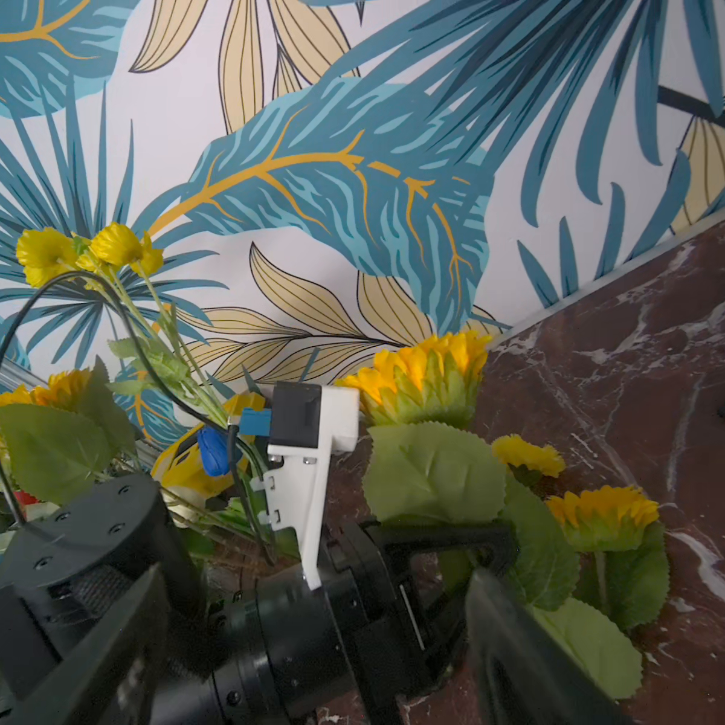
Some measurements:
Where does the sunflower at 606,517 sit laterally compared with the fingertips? right 234 millimetres
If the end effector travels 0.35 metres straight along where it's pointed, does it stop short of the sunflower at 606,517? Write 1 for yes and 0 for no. 0
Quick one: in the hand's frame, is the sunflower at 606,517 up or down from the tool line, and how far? down 165 millimetres
